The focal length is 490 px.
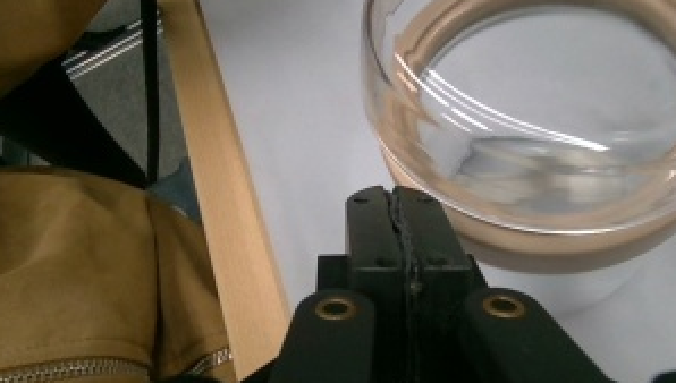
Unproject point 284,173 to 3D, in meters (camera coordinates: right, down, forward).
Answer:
(-0.025, -0.009, 0.235)

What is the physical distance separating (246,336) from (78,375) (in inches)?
2.58

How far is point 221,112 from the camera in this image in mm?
265

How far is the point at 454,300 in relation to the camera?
0.075 metres

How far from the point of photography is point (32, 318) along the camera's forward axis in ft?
0.642

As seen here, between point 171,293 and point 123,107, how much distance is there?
3.024 ft

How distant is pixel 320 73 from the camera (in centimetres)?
25.1

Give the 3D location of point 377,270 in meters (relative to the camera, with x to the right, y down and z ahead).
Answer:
(0.006, 0.012, 0.077)

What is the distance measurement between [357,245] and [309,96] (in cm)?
17.4

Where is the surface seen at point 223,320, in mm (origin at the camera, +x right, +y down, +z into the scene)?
(-56, 63, 243)

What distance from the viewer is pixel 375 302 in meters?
0.077

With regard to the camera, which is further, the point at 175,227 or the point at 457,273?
the point at 175,227

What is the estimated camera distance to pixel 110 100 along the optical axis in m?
1.085

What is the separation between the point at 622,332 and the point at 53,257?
23.4 centimetres

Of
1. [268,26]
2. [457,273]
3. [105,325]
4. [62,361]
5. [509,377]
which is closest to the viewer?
[509,377]

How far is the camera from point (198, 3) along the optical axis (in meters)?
0.300

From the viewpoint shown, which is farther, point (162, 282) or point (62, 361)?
point (162, 282)

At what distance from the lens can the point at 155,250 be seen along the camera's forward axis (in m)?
0.273

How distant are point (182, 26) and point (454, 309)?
10.83 inches

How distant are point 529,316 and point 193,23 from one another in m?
0.279

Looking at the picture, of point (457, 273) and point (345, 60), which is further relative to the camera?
point (345, 60)

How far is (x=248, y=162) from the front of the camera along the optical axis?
0.243 meters

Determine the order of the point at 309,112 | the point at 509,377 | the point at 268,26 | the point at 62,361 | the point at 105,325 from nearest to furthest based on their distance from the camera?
the point at 509,377, the point at 62,361, the point at 105,325, the point at 309,112, the point at 268,26
